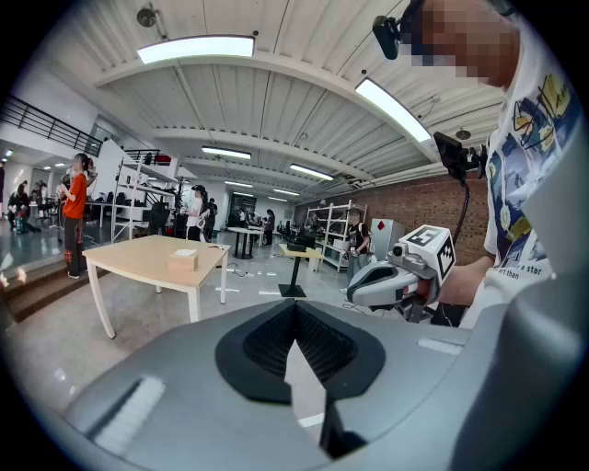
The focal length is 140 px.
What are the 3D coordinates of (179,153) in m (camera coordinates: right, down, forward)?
(-3.443, -2.401, 3.074)

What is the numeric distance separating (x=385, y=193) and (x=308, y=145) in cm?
214.7

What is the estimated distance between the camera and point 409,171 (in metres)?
2.13

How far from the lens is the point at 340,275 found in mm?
3277

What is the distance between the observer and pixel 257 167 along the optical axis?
429.2 centimetres

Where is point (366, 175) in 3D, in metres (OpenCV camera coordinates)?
(1.921, -1.566, 3.316)

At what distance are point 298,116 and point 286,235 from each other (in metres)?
4.15

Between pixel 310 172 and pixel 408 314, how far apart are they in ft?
11.15

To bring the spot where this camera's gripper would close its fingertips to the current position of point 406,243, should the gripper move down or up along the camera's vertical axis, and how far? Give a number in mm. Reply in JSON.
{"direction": "up", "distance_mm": 37}

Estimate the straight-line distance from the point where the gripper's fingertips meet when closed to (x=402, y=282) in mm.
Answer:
148

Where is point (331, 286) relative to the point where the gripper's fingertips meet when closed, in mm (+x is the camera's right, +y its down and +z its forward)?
(716, 987, 2469)

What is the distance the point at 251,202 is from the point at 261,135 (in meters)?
3.15

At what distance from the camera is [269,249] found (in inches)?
191.33

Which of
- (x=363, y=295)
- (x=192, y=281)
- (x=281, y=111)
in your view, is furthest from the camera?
(x=281, y=111)

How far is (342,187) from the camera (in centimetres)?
419.5

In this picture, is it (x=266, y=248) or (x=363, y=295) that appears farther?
(x=266, y=248)

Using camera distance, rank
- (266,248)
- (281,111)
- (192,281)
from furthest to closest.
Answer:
(266,248) > (281,111) > (192,281)

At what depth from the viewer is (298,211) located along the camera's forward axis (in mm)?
5527

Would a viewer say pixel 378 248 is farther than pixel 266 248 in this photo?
No

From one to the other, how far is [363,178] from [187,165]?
5875 millimetres

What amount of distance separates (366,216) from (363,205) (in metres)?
0.38

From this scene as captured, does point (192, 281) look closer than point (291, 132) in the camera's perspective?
Yes

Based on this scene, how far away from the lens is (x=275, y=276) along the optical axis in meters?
2.67

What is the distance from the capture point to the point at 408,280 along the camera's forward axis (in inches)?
6.20

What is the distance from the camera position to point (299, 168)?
307.2cm

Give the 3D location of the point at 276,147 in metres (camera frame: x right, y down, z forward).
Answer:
(-0.383, -1.809, 2.631)

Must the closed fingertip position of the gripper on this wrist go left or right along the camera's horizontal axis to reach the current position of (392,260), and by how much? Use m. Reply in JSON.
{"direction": "right", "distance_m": 0.162}
